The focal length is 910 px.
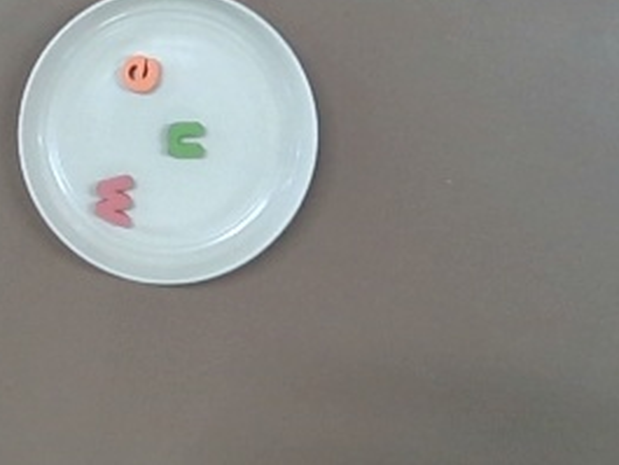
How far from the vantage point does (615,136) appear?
0.66 metres

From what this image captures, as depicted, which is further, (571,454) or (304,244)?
(571,454)

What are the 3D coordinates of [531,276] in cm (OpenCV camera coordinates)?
(15.3, 3.1, 66.6)

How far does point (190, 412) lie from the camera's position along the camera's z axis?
65.4 centimetres

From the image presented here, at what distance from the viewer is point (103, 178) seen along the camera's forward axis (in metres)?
0.61

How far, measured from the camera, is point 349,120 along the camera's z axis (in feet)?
2.07

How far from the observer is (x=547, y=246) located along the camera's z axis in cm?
66.4

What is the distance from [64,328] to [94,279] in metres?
0.04

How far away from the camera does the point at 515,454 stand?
2.263ft

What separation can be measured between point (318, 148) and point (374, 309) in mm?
122

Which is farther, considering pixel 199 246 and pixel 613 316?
pixel 613 316

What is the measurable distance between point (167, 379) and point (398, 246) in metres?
0.19

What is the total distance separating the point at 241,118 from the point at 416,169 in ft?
0.42

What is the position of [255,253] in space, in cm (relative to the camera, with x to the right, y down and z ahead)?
(-3.7, 1.4, 61.5)

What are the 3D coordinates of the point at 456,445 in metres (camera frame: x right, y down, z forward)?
(0.104, 0.153, 0.683)

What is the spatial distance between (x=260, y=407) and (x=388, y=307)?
0.12 meters

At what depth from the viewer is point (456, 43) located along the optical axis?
63.0 cm

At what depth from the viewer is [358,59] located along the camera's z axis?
0.62m

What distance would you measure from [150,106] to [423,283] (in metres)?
0.23

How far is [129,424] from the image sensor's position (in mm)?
651

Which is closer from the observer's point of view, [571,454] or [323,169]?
[323,169]
